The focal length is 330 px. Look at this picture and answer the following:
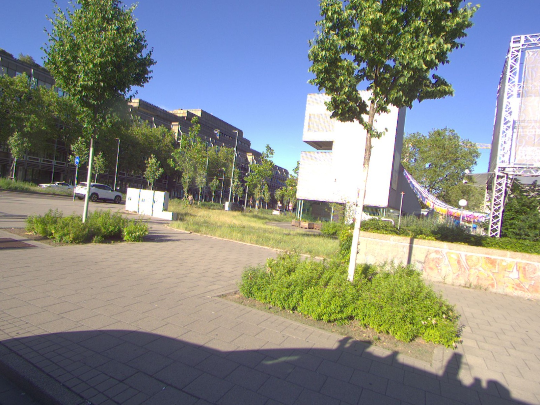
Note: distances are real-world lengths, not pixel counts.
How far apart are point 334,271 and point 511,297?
4347 millimetres

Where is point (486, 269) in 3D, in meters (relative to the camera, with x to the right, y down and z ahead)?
(4.89, 1.46, 7.58)

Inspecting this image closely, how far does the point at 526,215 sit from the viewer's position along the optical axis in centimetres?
1377

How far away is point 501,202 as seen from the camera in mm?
13054

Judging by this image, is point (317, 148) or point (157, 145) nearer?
point (317, 148)

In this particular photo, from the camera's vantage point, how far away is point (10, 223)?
940cm

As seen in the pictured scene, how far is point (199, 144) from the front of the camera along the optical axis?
26386mm

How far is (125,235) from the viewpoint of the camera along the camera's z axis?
8.31 metres

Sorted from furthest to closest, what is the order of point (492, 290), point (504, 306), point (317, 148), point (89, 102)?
1. point (317, 148)
2. point (89, 102)
3. point (492, 290)
4. point (504, 306)

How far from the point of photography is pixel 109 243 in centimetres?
806

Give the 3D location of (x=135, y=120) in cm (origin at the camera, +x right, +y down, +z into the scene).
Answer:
(-380, -222, 943)

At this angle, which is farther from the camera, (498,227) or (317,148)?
(317,148)

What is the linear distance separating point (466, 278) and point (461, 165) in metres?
64.4

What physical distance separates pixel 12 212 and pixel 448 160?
6938 centimetres

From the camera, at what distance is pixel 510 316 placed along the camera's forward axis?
558 cm

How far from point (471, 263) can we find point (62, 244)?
366 inches

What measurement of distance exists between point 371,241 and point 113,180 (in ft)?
260

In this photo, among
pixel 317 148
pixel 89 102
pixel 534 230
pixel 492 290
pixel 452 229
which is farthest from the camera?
pixel 317 148

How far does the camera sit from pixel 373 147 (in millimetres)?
5254

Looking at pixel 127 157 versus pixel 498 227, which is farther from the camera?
pixel 127 157

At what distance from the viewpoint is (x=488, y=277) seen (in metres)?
7.54

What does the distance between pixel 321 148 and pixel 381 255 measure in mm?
31580

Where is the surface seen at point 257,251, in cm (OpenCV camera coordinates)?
(-37, 134, 938)
